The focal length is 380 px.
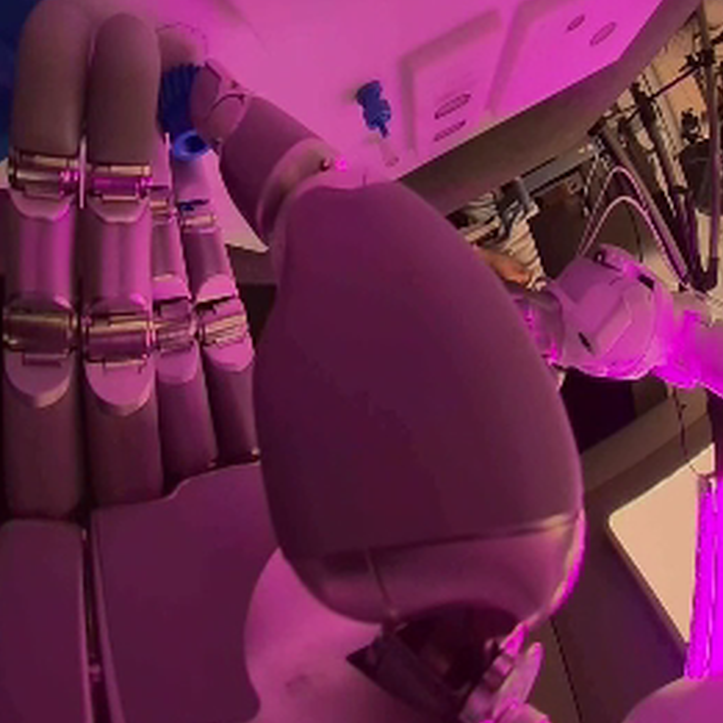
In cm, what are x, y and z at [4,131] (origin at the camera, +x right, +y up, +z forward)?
(-8.5, 4.0, 5.3)

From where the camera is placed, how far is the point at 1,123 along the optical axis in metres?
0.051

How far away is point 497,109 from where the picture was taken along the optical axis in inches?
9.52

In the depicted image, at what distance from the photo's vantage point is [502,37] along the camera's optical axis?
0.156 m

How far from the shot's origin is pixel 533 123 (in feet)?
1.131

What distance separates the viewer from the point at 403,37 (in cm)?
13.2

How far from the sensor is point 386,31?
124mm

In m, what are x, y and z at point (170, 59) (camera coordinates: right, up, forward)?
(-0.055, 0.071, 0.084)

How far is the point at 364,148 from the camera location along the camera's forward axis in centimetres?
21.9

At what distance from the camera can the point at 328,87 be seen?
0.144 meters

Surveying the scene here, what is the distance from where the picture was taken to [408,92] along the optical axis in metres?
0.171
